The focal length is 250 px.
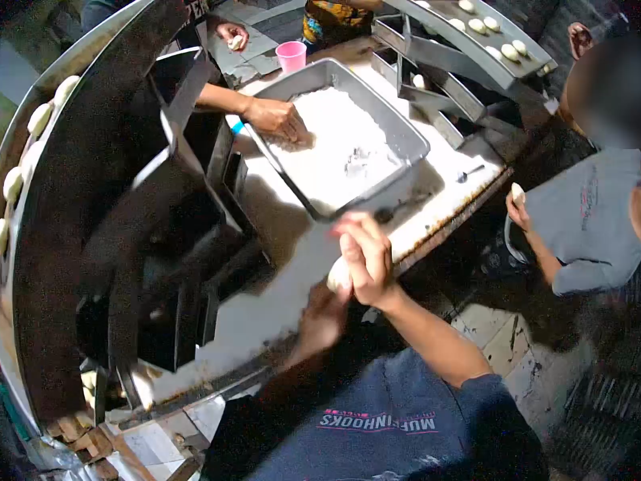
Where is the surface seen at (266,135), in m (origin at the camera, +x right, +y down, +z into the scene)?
(-0.130, -0.255, 0.549)

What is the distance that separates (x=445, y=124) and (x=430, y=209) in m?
0.273

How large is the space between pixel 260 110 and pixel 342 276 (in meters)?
0.396

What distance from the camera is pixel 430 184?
590 millimetres

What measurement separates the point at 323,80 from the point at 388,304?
2.077 feet

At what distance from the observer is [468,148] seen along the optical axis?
0.594m

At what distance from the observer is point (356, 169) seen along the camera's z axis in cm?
59.4

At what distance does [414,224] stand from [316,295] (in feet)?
1.202

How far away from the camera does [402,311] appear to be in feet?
1.049

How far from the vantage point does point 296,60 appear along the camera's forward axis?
545 mm

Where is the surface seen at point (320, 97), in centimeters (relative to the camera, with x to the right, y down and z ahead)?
(0.1, -39.3, 59.7)

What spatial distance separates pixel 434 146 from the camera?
61.7 centimetres

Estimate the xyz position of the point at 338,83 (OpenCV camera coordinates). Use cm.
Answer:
(5.1, -44.0, 58.9)

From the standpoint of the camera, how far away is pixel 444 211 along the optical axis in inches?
22.63

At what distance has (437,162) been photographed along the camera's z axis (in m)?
0.606

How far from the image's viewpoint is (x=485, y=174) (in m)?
0.588
